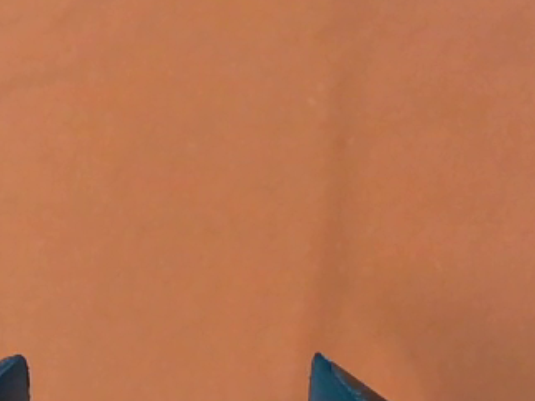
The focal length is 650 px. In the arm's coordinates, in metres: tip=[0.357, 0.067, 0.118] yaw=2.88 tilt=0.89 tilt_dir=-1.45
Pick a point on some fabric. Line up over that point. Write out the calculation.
Fabric: pixel (166, 151)
Where the gripper would land: (296, 324)
Error right in the image ≈ -0.053 m
Error up in the image ≈ 0.067 m
Image right, in the arm's axes = (cos(yaw), sin(yaw)) = (cos(2.88), sin(2.88)) = (-0.966, 0.259)
Image up, in the arm's axes = (-sin(yaw), cos(yaw)) = (-0.259, -0.966)
Move = error right × image right + error up × image up = -0.053 × (-0.966, 0.259) + 0.067 × (-0.259, -0.966) = (0.034, -0.078) m
Target = tip + move = (0.357, 0.067) + (0.034, -0.078) = (0.391, -0.011) m
Distance to move = √(0.034² + (-0.078)²) = 0.085 m
Lined up to begin with (within 0.02 m)? 0.085 ≥ 0.02, so no
